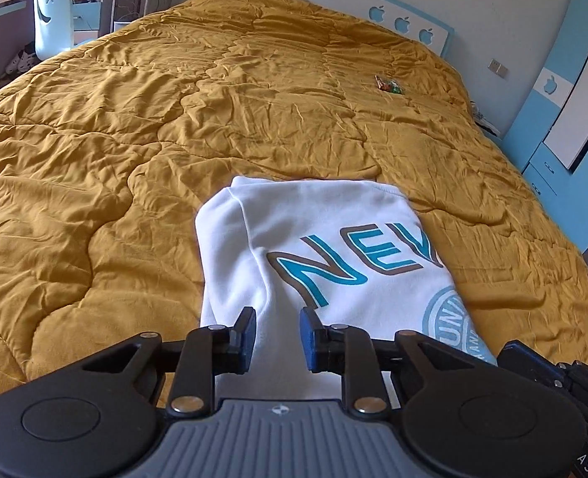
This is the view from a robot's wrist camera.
The white sweatshirt seen at (x=320, y=253) — depth (cm)? Return JSON.
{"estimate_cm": 28.7}
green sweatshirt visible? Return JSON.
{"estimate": false}
Camera-to-spot at pixel (x=303, y=233) range (cm)? Return JSON.
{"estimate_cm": 30.5}
If I drew a straight line from the spot at pixel (x=475, y=44) to the mustard quilt seen at (x=153, y=127), how long would it be (cm)? Return JSON.
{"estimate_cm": 214.2}
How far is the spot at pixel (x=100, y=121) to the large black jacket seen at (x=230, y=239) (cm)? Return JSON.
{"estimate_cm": null}
